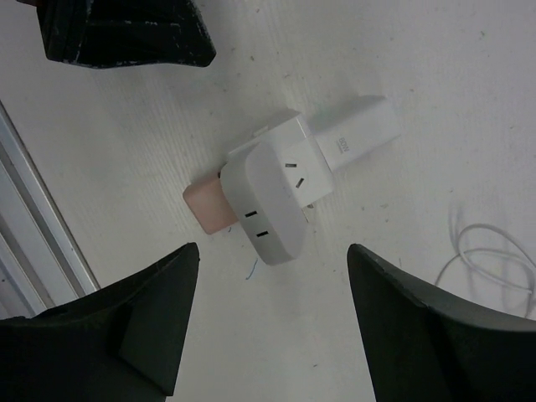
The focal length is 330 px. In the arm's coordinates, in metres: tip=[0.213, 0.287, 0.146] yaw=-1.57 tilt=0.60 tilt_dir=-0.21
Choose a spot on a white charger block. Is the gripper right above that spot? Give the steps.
White charger block: pixel (260, 196)
Going straight down, the gripper lands at: (266, 229)
Error right in the image ≈ -0.002 m
Error up in the image ≈ 0.017 m
Image right, in the arm's axes = (cos(yaw), sin(yaw)) = (cos(-1.57), sin(-1.57)) = (0.001, -1.000)
Image up, in the arm's axes = (-sin(yaw), cos(yaw)) = (1.000, 0.001)
Move = error right × image right + error up × image up = -0.002 × (0.001, -1.000) + 0.017 × (1.000, 0.001) = (0.017, 0.002) m
New position = tip + move = (0.213, 0.287) + (0.017, 0.002) = (0.230, 0.289) m
Length of the move = √(0.017² + 0.002²) = 0.017 m
Lined up (within 0.02 m)? 0.017 < 0.02, so yes
